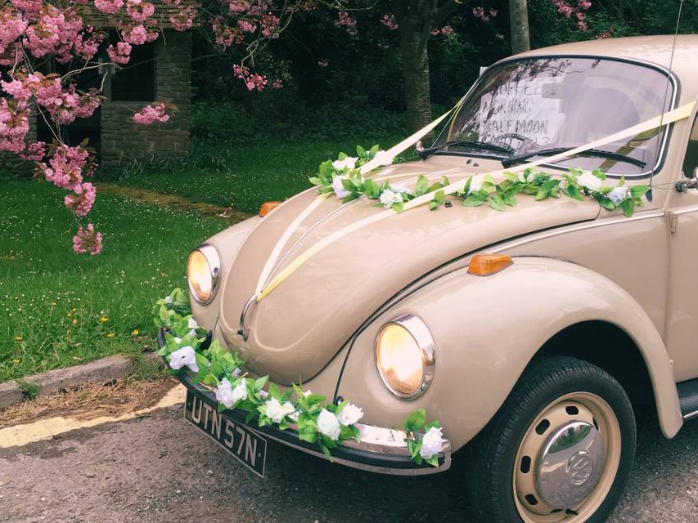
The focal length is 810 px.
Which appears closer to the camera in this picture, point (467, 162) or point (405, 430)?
point (405, 430)

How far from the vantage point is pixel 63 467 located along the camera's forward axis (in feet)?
12.4

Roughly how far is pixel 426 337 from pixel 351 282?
1.43 ft

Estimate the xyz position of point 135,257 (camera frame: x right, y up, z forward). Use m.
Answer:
(-1.92, 0.03, 7.29)

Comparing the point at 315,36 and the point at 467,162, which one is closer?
the point at 467,162

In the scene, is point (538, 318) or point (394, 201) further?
point (394, 201)

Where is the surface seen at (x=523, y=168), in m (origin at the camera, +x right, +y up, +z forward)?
(0.77, 0.41, 3.62)

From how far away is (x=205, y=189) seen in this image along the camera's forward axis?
1242 cm

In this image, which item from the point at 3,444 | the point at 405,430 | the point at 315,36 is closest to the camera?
the point at 405,430

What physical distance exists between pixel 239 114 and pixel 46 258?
41.5 feet

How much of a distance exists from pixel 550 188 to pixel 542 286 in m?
0.57

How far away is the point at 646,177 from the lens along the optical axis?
3522 mm

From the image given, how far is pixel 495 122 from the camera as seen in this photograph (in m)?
4.14

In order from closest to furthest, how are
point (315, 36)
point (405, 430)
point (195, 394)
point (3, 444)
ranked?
point (405, 430)
point (195, 394)
point (3, 444)
point (315, 36)

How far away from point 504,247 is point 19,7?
5360mm

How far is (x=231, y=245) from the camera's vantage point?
153 inches

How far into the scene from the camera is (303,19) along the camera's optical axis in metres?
19.1

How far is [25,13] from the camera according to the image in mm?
6827

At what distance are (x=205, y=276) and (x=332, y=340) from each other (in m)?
1.00

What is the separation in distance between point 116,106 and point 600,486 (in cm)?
1399

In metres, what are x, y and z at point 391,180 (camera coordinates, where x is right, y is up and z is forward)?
(0.20, 0.38, 3.84)

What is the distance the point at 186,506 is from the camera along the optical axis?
3.42 meters

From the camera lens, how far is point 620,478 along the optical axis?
3.25 m
